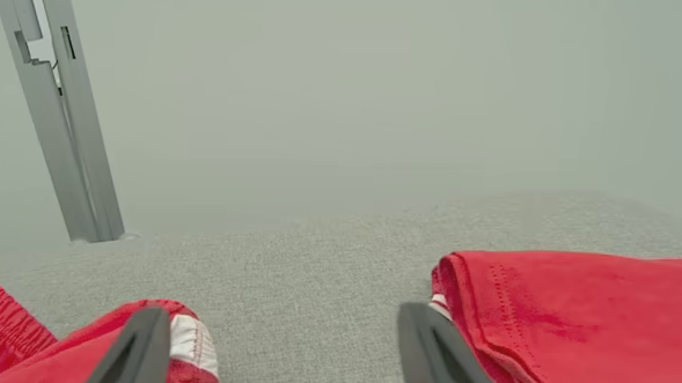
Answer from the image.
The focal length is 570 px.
Q: From the camera, how far is the spot at pixel (462, 6)?
A: 733 mm
Q: which one closer to camera, the spot at pixel (484, 207) or the spot at pixel (558, 132)?
A: The spot at pixel (484, 207)
Q: Tell me the distance between the spot at pixel (462, 6) and the spot at pixel (484, 207).
A: 338 mm
Q: From where the camera sits, does the spot at pixel (12, 120) lie nearer than the spot at pixel (438, 133)? Yes or no?
A: Yes
Q: Checking: how far is the spot at pixel (16, 203) from my camera right now?
A: 700 mm
Q: Find the depth of the spot at pixel (652, 314).
A: 292 mm
